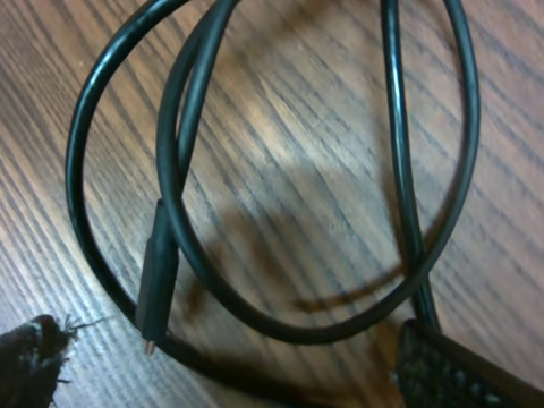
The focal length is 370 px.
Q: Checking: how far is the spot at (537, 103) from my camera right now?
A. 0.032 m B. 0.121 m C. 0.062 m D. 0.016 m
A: B
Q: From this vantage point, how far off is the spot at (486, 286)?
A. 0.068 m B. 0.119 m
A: B
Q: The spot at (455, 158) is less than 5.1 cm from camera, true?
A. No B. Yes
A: A
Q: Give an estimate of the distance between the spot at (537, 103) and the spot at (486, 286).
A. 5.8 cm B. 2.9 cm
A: A
